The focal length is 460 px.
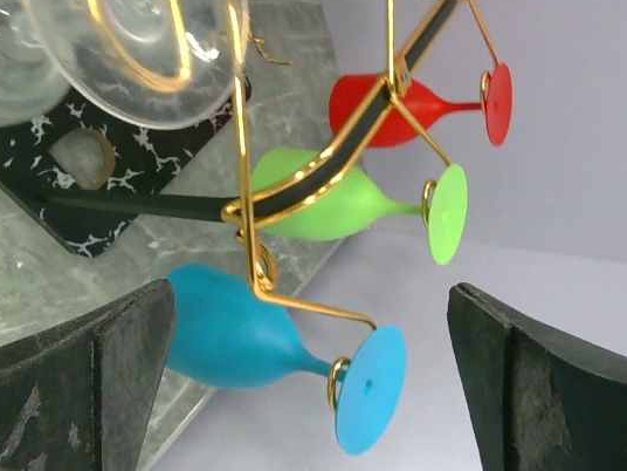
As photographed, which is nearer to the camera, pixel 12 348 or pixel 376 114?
pixel 12 348

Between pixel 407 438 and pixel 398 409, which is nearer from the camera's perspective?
pixel 407 438

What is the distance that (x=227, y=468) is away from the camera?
0.518m

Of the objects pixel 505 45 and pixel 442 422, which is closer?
pixel 442 422

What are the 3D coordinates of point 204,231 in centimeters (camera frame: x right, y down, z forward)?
(-12.3, -0.5, 52.2)

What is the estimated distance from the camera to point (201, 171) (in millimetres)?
509

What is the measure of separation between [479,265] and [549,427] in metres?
0.613

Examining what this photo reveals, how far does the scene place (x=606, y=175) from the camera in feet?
1.776

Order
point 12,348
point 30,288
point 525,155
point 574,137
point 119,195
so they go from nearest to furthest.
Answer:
point 12,348
point 119,195
point 30,288
point 574,137
point 525,155

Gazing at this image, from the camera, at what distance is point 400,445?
1.576 ft

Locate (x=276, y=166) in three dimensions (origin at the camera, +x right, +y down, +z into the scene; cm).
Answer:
(-3.1, -5.8, 39.4)

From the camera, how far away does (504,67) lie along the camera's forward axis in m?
0.412

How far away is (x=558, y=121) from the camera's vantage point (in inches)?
21.29

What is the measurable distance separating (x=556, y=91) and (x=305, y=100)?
12.37 inches

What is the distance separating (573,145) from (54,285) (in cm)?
58.0

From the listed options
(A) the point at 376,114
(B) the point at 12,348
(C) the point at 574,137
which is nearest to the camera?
(B) the point at 12,348

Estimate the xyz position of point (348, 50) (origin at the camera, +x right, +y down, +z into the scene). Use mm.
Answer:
(50, -265, 658)

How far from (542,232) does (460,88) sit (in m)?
0.232

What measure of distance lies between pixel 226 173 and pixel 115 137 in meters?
0.149

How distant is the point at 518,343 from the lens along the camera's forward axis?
0.093 meters

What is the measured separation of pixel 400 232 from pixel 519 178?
22.6 cm

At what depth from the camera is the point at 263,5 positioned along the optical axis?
552 millimetres

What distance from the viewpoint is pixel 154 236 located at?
0.474 metres
